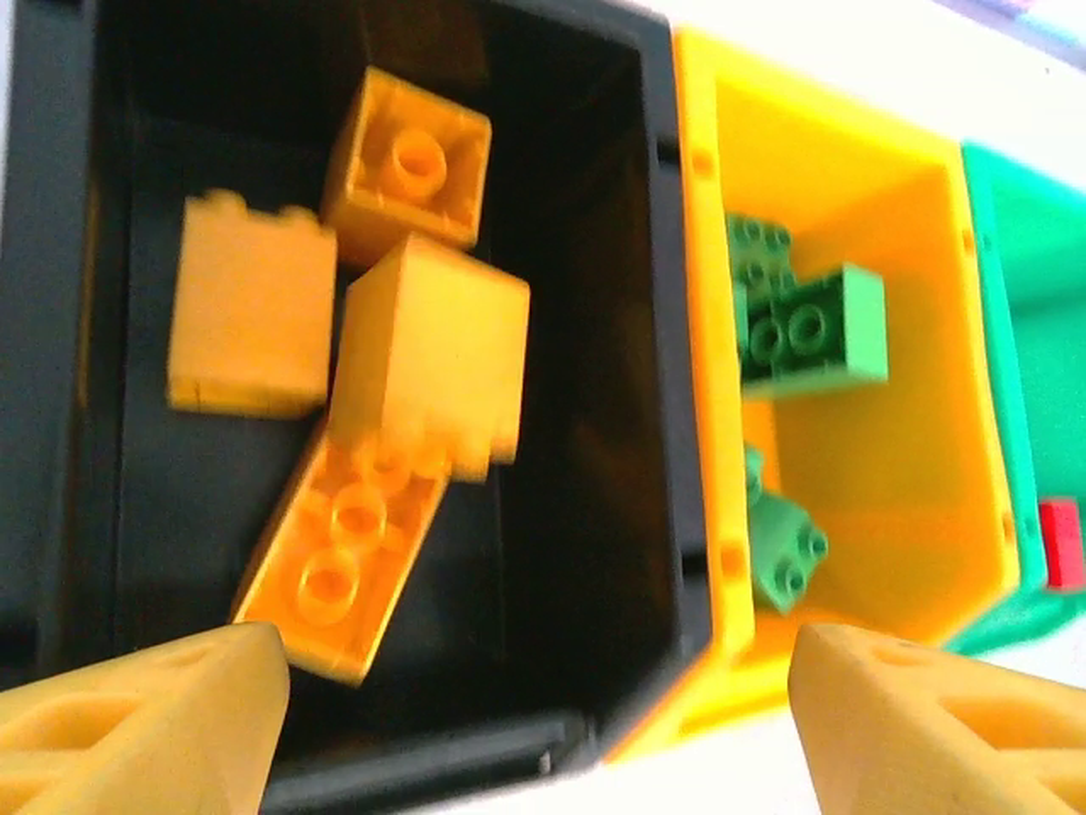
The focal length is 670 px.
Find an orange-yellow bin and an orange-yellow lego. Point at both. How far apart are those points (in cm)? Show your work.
Orange-yellow bin: at (895, 466), depth ≈ 21.9 cm
Orange-yellow lego: at (435, 323), depth ≈ 14.0 cm
Offset in the image plane ≈ 14.5 cm
Depth offset = 21.9 − 14.0 = 7.9 cm
Distance = √(offset in the image plane² + depth offset²) = √(14.5² + 7.9²) = 16.5 cm
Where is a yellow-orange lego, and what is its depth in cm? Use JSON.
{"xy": [250, 335], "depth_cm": 13.8}
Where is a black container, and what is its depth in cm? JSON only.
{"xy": [552, 610], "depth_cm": 17.2}
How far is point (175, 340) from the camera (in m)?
0.131
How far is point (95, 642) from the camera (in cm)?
12.1
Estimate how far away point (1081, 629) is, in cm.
36.5
